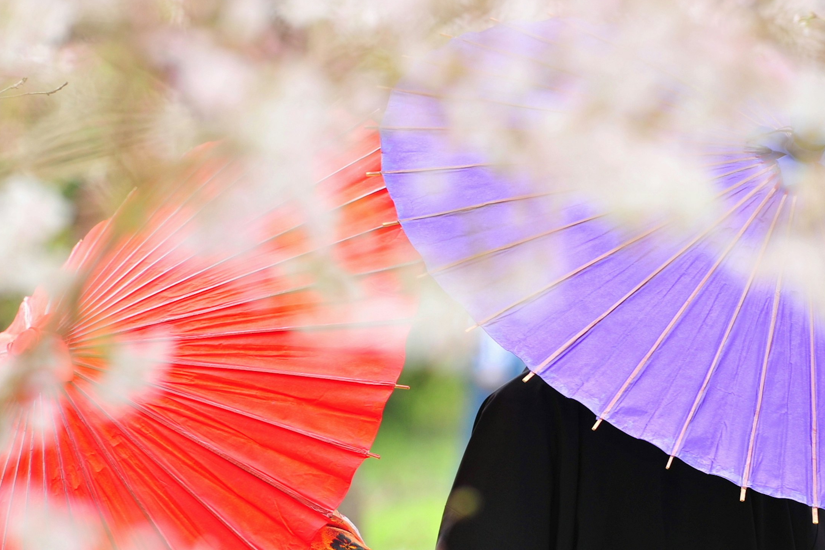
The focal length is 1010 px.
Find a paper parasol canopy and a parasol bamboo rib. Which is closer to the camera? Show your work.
Paper parasol canopy: at (141, 452), depth: about 121.7 cm
Parasol bamboo rib: at (725, 336), depth: about 105.0 cm
Compare the depths: 105.0 < 121.7
Closer to the camera: parasol bamboo rib
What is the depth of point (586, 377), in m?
1.030
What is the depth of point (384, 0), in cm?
151.6
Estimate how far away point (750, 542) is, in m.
1.185
